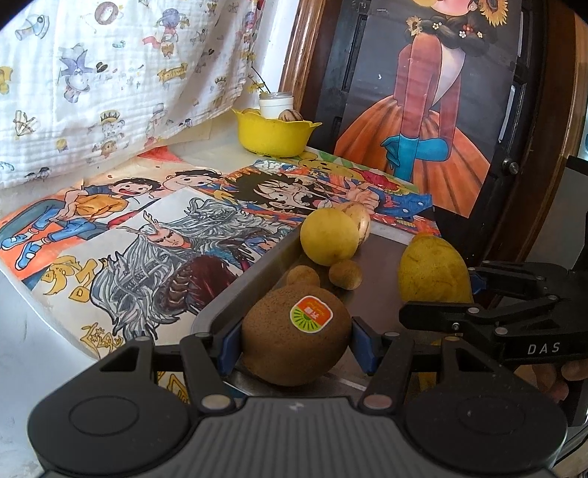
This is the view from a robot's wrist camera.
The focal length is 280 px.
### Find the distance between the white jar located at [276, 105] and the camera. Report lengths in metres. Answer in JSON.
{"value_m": 0.576}

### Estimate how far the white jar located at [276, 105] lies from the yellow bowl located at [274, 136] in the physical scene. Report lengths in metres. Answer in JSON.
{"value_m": 0.077}

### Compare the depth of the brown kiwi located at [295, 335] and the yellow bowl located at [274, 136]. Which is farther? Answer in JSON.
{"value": "yellow bowl"}

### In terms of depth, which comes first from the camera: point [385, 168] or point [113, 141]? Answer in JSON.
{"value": "point [113, 141]"}

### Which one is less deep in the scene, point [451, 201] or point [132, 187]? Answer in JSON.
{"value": "point [132, 187]"}

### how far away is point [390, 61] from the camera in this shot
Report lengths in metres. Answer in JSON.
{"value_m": 0.782}

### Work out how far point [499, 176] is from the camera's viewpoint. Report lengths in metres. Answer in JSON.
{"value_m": 0.839}

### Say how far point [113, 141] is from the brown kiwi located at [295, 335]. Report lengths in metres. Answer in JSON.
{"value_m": 0.367}

